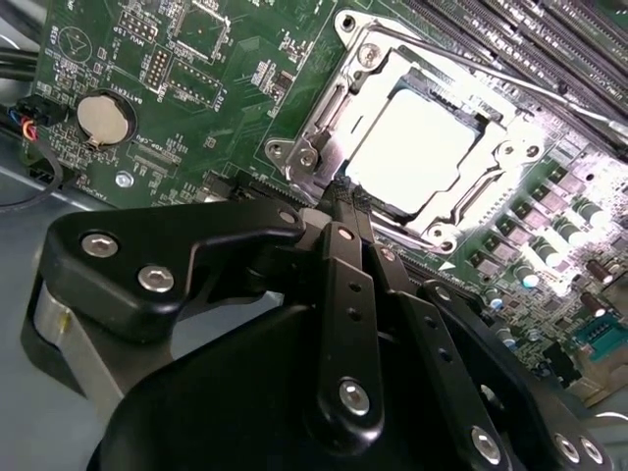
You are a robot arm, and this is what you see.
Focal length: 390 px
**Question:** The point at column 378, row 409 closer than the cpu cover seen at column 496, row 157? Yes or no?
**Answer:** Yes

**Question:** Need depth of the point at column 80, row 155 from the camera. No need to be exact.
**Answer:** About 168 millimetres

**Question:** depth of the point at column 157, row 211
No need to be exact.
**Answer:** About 89 millimetres

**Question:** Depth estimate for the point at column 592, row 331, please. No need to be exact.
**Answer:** About 213 millimetres

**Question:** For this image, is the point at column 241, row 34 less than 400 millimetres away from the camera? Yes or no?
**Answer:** Yes

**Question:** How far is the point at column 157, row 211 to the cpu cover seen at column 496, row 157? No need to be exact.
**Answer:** About 136 millimetres

